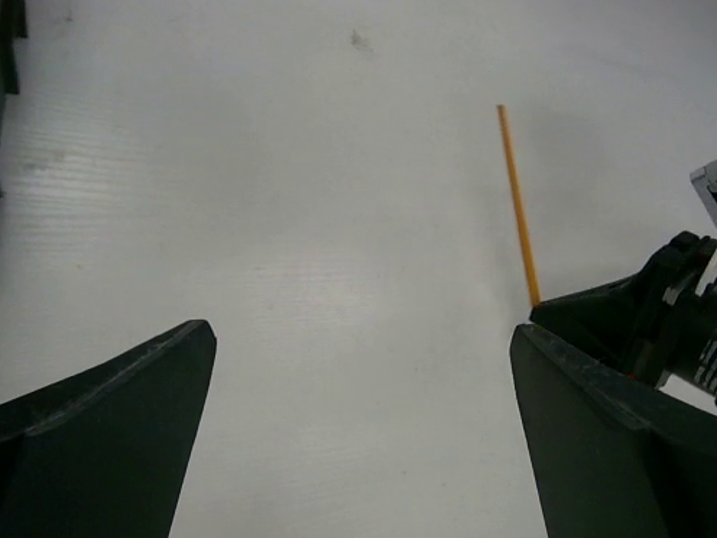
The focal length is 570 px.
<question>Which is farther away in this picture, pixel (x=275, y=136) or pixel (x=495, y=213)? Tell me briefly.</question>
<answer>pixel (x=495, y=213)</answer>
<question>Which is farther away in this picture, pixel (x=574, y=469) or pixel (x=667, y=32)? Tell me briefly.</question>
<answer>pixel (x=667, y=32)</answer>
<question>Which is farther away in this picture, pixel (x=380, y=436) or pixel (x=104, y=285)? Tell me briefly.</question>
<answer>pixel (x=380, y=436)</answer>
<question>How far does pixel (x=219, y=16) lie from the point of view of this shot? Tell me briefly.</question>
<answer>Estimated at 14.6 in.</answer>
